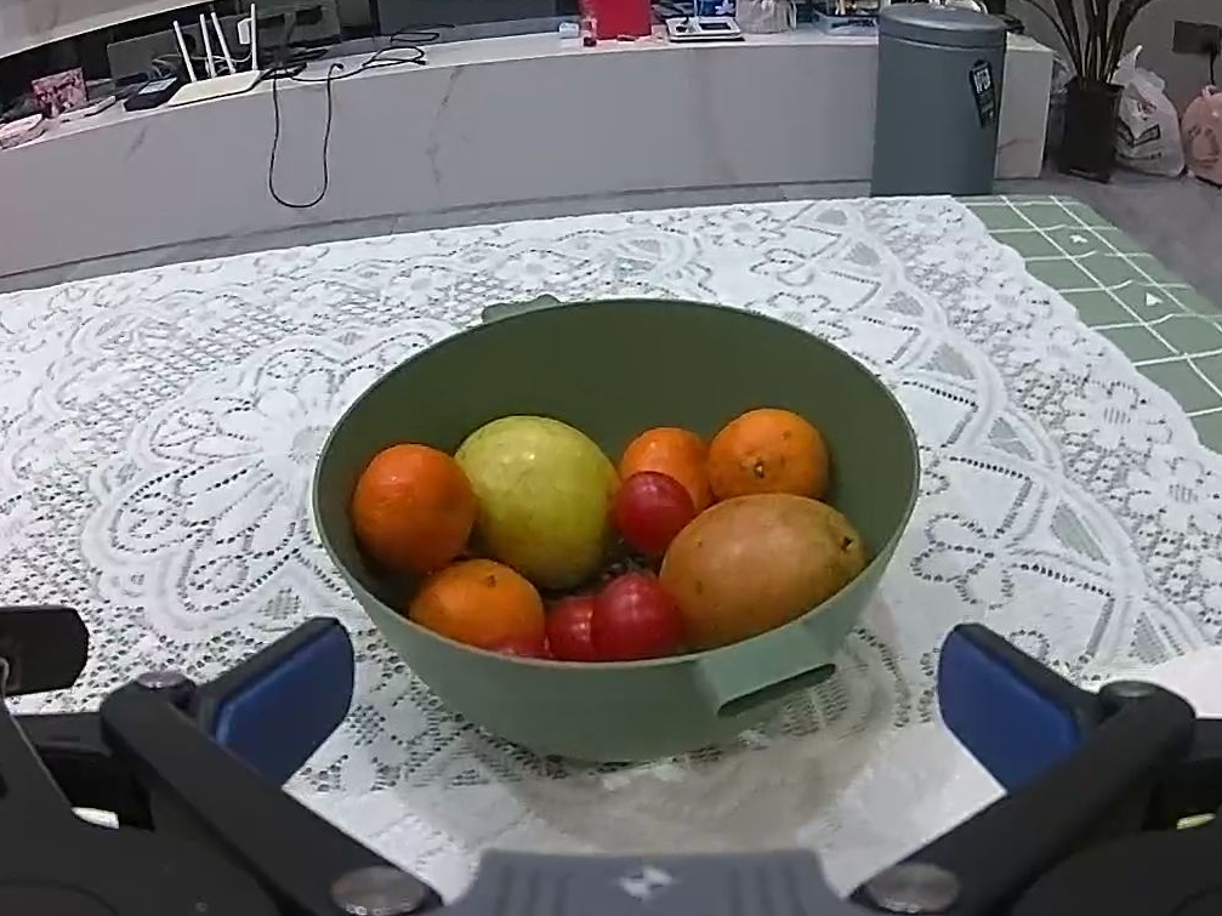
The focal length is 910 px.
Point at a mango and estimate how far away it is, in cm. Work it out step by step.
Location: (754, 562)
Endpoints: (673, 599), (845, 520)
Size in the image = sqrt((845 - 673)^2 + (599 - 520)^2) = 189 px
Real size: about 6.1 cm
Distance = focal length * real size / size in the image = 910 * 6.1 / 189 = 29.4 cm
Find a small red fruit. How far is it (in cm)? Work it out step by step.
Location: (652, 507)
Endpoints: (624, 539), (675, 480)
Size in the image = sqrt((675 - 624)^2 + (539 - 480)^2) = 78 px
Real size: about 2.8 cm
Distance = focal length * real size / size in the image = 910 * 2.8 / 78 = 32.7 cm
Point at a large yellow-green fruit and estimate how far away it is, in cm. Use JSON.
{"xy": [544, 479], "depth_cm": 32.3}
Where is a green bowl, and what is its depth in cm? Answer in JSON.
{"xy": [618, 370], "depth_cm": 37.8}
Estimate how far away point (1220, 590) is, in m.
0.32
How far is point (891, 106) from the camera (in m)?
1.63
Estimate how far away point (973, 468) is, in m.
0.40
